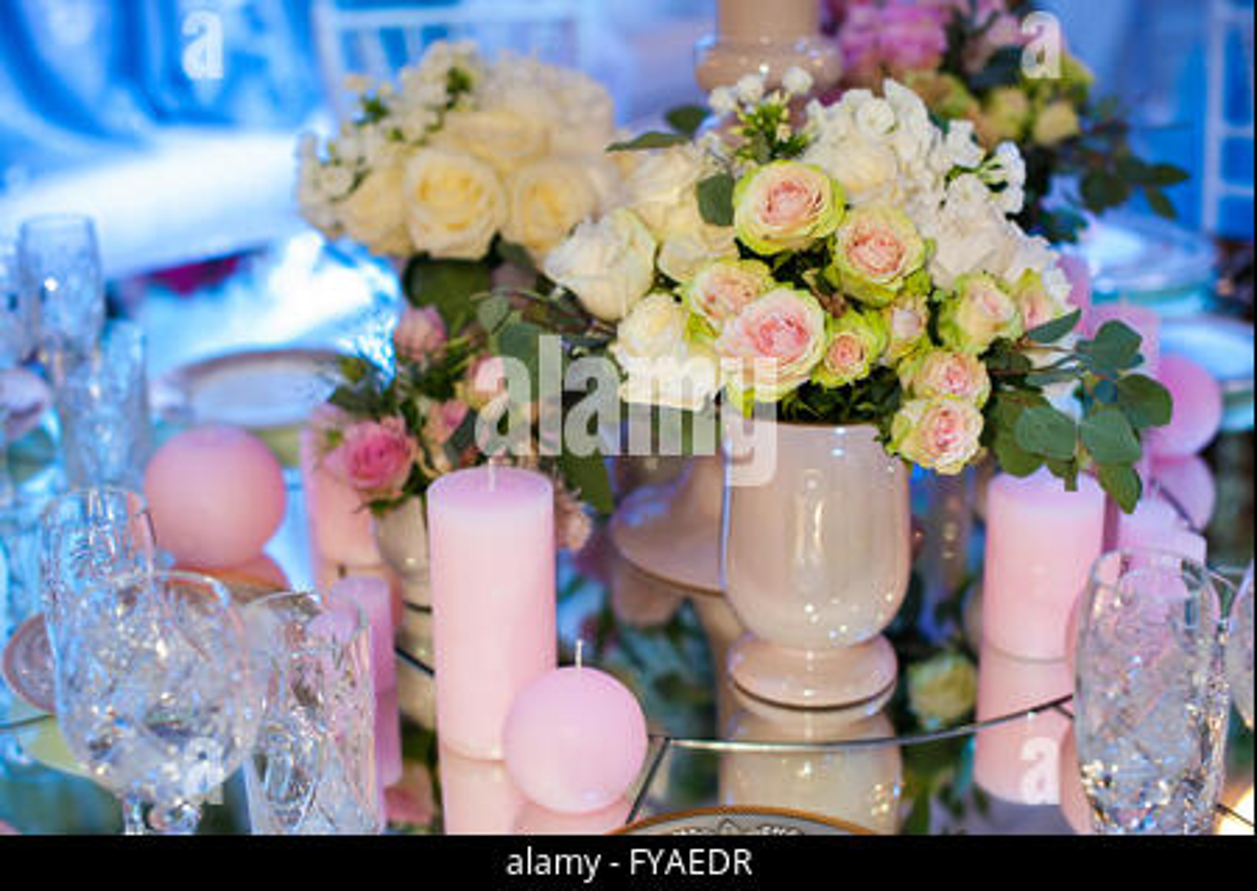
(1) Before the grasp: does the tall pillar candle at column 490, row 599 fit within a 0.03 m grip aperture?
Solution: no
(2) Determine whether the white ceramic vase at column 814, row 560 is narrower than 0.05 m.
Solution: no
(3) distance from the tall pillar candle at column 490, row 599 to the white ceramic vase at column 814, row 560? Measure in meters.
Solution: About 0.18 m, straight-line.
